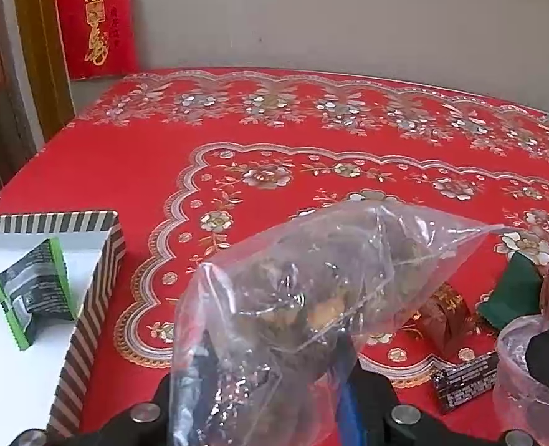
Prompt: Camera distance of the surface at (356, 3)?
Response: 57.6 centimetres

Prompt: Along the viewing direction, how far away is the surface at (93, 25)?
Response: 60.3 centimetres

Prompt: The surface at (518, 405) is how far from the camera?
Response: 11.6 centimetres

